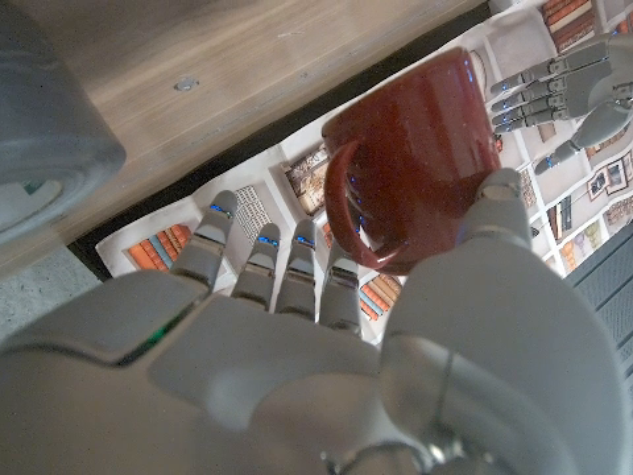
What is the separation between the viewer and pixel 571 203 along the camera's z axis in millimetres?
883

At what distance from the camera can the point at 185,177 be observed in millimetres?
696

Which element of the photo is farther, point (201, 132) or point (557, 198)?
point (557, 198)

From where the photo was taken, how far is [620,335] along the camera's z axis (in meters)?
1.312

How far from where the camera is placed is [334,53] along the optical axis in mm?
423

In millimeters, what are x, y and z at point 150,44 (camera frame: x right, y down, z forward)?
(-97, -106, 187)

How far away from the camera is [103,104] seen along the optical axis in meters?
0.222

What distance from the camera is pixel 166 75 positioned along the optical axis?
230 mm

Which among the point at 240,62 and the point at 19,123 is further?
the point at 240,62

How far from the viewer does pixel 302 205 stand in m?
0.700

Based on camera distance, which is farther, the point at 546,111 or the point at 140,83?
the point at 546,111

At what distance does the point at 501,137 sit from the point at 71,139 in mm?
966

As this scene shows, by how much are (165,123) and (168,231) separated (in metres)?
0.400

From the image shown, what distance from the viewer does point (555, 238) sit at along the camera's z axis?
89.2cm

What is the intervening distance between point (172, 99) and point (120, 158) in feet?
0.466

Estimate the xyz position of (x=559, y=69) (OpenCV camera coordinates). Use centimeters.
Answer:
(26.0, -16.5, 29.2)

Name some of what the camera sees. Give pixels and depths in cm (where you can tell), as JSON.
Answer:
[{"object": "cup", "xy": [421, 147]}, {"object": "tape roll", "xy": [5, 120], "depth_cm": 9.9}]

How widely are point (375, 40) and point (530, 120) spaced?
0.958 ft
